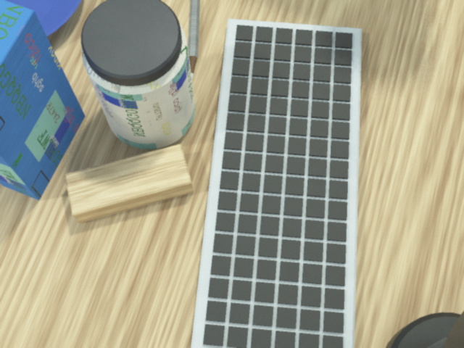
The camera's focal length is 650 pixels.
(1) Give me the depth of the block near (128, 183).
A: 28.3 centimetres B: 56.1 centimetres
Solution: B
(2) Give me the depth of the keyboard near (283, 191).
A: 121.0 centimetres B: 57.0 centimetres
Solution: B
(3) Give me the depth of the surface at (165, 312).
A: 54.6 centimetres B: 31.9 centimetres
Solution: A
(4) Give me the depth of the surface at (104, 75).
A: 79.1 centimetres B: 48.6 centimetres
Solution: B
